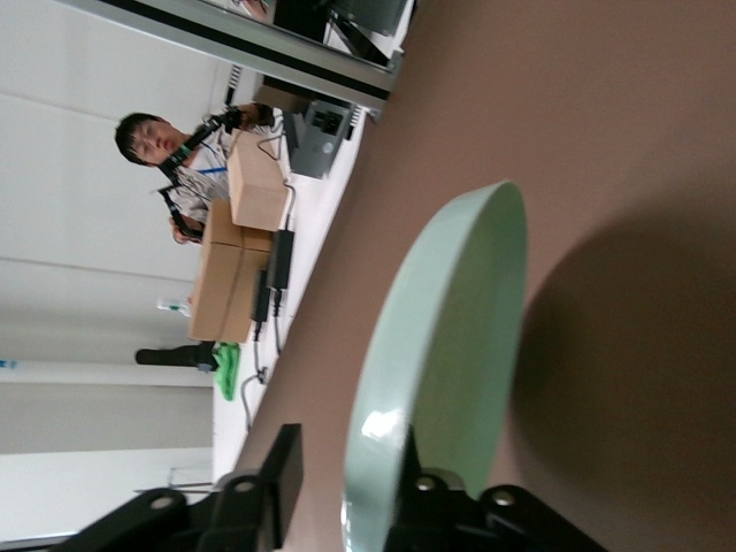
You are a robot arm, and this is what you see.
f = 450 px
Prompt: Which is further into the scene, the surface at (588, 204) or the surface at (634, 334)?
[A] the surface at (588, 204)
[B] the surface at (634, 334)
Response: A

Prompt: For this image, is the camera closer to the surface at (223, 33) or not, when compared with the surface at (202, 331)?
[A] No
[B] Yes
Response: B

Prompt: I'd like the distance from the camera to the surface at (443, 28).
[A] 40.1cm
[B] 28.3cm
[C] 14.0cm
[D] 19.9cm
Response: A

Prompt: Quick one: depth of the surface at (270, 283)?
[A] 37.3cm
[B] 17.1cm
[C] 81.7cm
[D] 7.8cm
Response: C

Prompt: depth of the surface at (674, 40)
[A] 33.6cm
[B] 20.4cm
Response: B

Prompt: dist the surface at (270, 283) to the surface at (634, 334)?
[A] 23.4cm
[B] 40.0cm
[C] 68.6cm
[D] 13.6cm
Response: C

